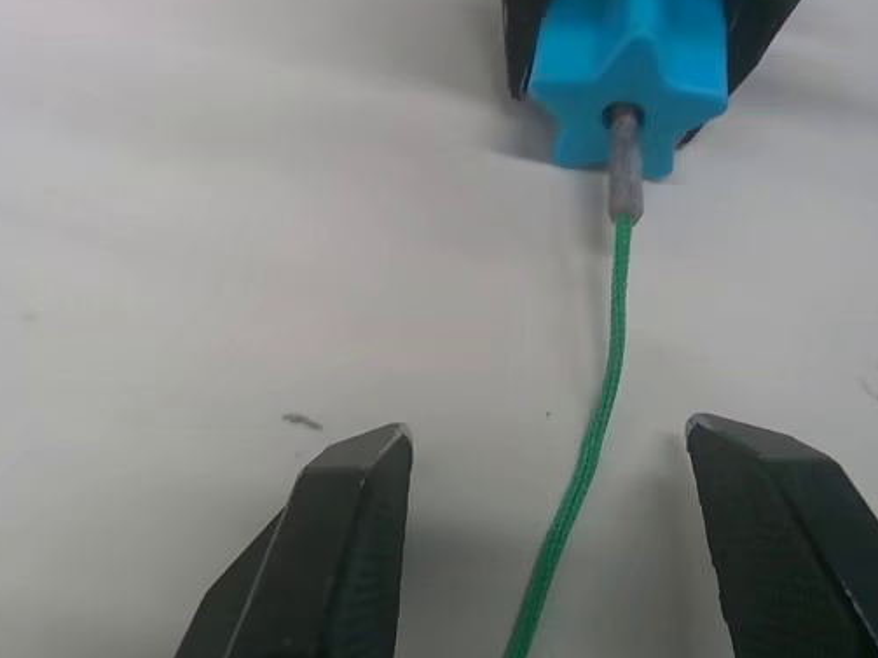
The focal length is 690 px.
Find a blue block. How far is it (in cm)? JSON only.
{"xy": [632, 35], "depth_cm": 10.4}
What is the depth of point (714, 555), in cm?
8.8
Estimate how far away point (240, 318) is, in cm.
11.2
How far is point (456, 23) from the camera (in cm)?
14.5
